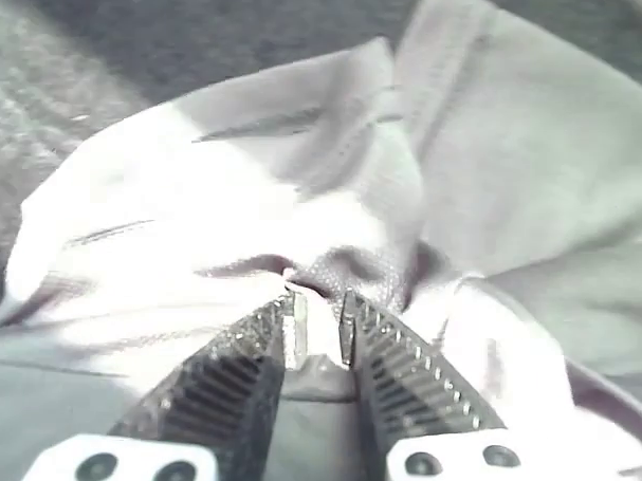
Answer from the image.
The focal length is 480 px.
Work out how far the spot at pixel (24, 89) is from the camera's viewpoint.
=> ~13.2 cm.
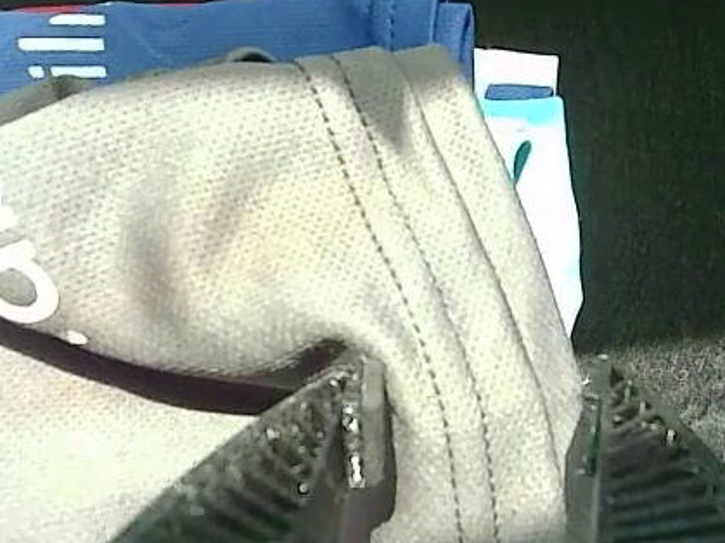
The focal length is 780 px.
Work out how far the spot at pixel (469, 7) is from the camera's viewpoint.
=> ~19.0 cm.
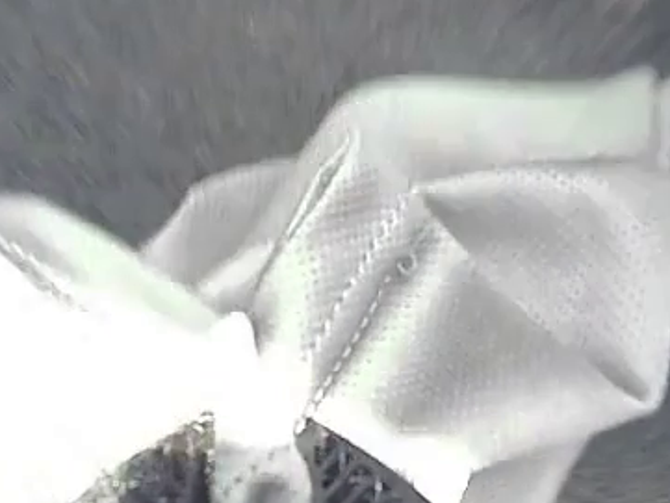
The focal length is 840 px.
Work out how far the spot at pixel (310, 455) is from the camera's viewpoint.
=> ~12.7 cm.
